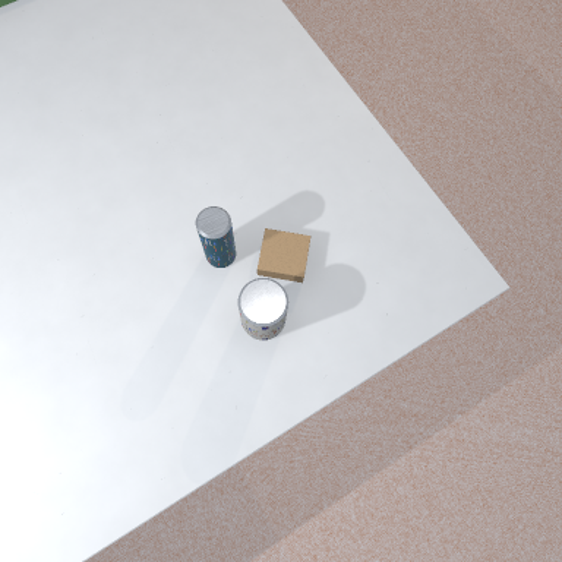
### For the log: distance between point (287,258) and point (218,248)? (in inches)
approx. 4.9 in

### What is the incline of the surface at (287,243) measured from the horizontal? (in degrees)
approx. 0 deg

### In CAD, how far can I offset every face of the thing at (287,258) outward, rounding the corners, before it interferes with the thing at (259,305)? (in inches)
approx. 1.5 in

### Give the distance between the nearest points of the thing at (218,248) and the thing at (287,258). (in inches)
approx. 1.7 in

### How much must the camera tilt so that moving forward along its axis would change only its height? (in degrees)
approx. 18 deg

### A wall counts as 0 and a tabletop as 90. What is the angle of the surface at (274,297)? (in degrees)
approx. 90 deg

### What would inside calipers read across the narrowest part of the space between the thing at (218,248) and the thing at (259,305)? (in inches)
approx. 2.9 in

